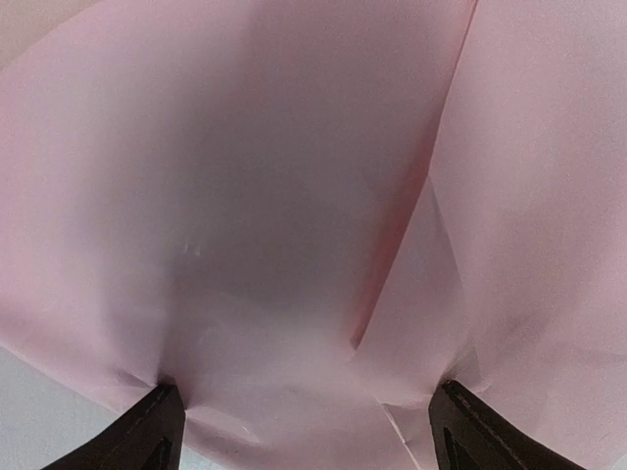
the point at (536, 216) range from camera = 8.4 centimetres
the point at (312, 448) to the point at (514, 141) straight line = 11.5 centimetres
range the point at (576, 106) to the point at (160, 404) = 15.8 centimetres
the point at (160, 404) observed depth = 8.2 centimetres
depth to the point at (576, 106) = 7.9 centimetres
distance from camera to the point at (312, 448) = 9.6 centimetres
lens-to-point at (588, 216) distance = 8.2 centimetres
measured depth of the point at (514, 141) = 8.3 centimetres
